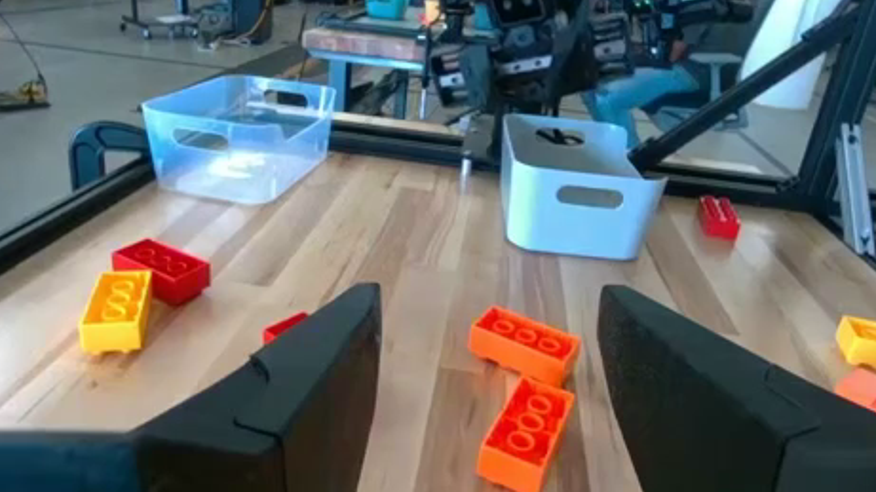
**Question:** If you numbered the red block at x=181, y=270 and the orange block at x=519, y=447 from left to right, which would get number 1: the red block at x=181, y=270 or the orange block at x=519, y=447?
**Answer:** The red block

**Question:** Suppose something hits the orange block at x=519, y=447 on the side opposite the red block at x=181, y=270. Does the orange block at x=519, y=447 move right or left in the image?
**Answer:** Left

